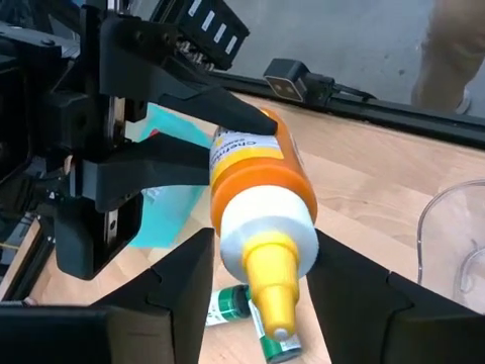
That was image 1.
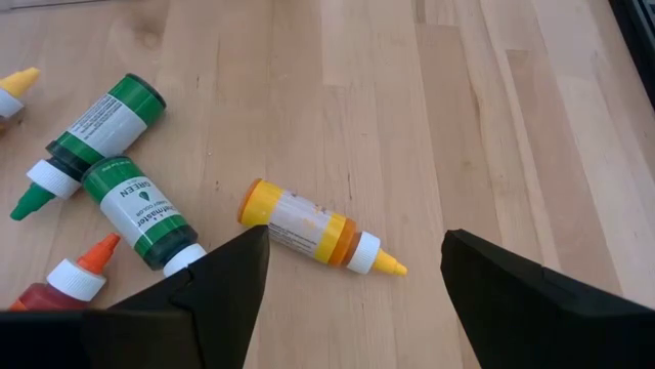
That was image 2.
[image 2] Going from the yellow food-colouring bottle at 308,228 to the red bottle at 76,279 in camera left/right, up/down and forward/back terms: 5 inches to the left, 1 inch down and 1 inch back.
